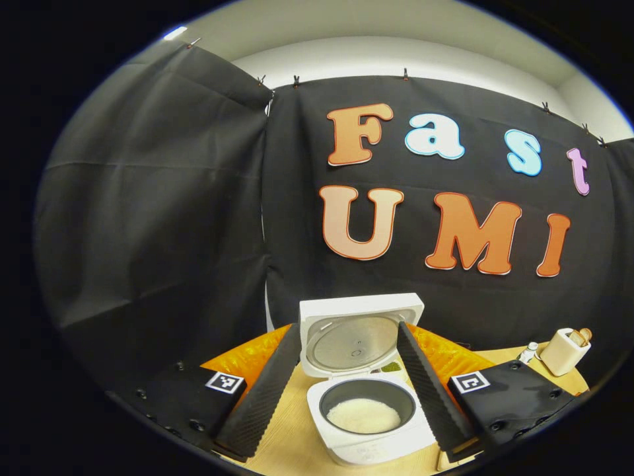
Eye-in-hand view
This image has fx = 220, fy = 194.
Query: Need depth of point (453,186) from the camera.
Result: Around 54.5 centimetres.
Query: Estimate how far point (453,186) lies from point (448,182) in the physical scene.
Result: Around 1.9 centimetres.
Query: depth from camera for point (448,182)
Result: Depth: 54.9 centimetres.
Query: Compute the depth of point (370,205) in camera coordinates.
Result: Roughly 65.3 centimetres from the viewpoint.
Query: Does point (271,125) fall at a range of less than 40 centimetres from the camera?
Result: No
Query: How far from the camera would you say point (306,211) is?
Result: I'd say 79.1 centimetres.
